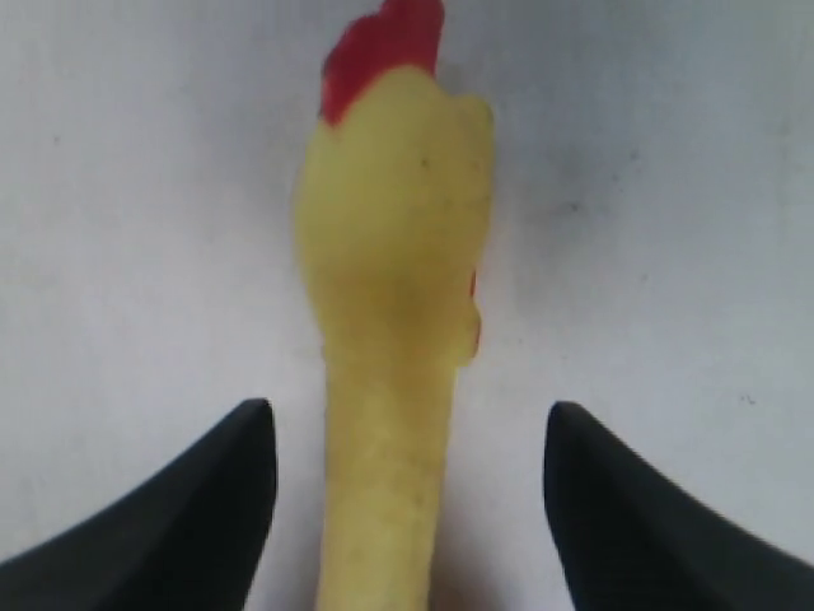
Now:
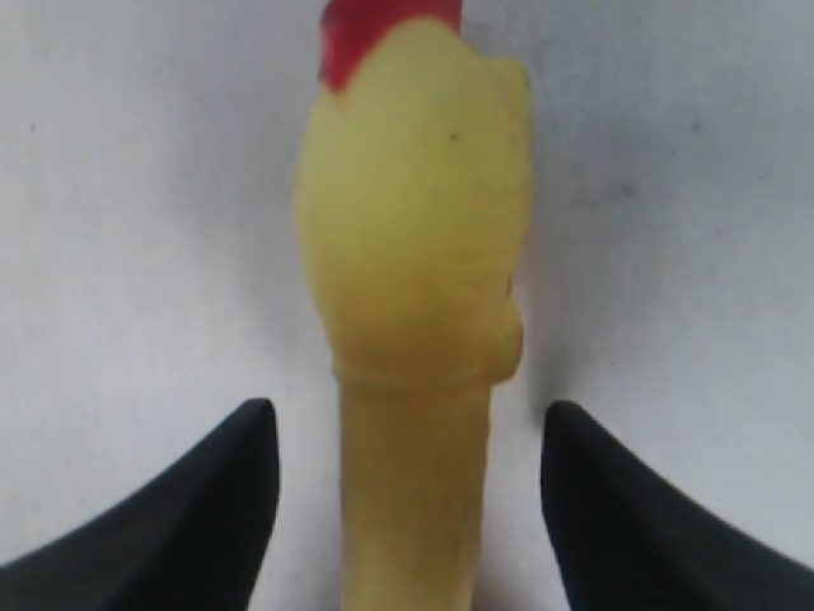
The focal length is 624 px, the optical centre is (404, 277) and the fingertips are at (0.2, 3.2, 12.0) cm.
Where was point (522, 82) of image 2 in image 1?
[484, 117]
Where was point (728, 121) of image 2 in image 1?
[661, 153]
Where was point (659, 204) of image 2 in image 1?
[601, 221]
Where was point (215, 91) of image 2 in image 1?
[224, 110]
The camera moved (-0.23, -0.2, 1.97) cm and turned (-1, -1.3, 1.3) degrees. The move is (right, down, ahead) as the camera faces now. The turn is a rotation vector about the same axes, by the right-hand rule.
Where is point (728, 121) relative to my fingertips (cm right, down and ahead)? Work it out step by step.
Same point in image 1: (661, 153)
Lens distortion: small
Without the rotation = (661, 153) rotated by (1, 1.3, -1.3) degrees = (676, 134)
Parallax in x = 676 - 728 = -52 px
Pixels from centre = 676 - 404 = 272 px
Depth = (focal length * move right - pixels from centre * move ahead) / parallax = (624 * (-0.23) - 272 * 1.97) / (-52) = (-143.52 - 535.84) / (-52) = -679.36 / (-52) = 13.1 cm
Right of the camera = (x - centre x) * depth / focal length = (728 - 404) * 13.1 / 624 = 6.8 cm
Down from the camera = (y - centre y) * depth / focal length = (121 - 277) * 13.1 / 624 = -3.3 cm
From the fingertips = (right, down, depth) - fingertips = (6.8, -3.3, 13.1) - (0.2, 3.2, 12.0) = (6.6, -6.5, 1.1) cm
Between the fingers? no
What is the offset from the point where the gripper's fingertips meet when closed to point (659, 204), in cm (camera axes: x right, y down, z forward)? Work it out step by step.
Same point in image 1: (601, 221)
Lens distortion: small
Without the rotation = (601, 221) rotated by (1, 1.3, -1.3) degrees = (616, 205)
Parallax in x = 616 - 659 = -43 px
Pixels from centre = 616 - 404 = 212 px
Depth = (focal length * move right - pixels from centre * move ahead) / parallax = (624 * (-0.23) - 212 * 1.97) / (-43) = (-143.52 - 417.64) / (-43) = -561.16 / (-43) = 13.1 cm
Right of the camera = (x - centre x) * depth / focal length = (659 - 404) * 13.1 / 624 = 5.4 cm
Down from the camera = (y - centre y) * depth / focal length = (204 - 277) * 13.1 / 624 = -1.5 cm
From the fingertips = (right, down, depth) - fingertips = (5.4, -1.5, 13.1) - (0.2, 3.2, 12.0) = (5.2, -4.7, 1.1) cm
Between the fingers? no
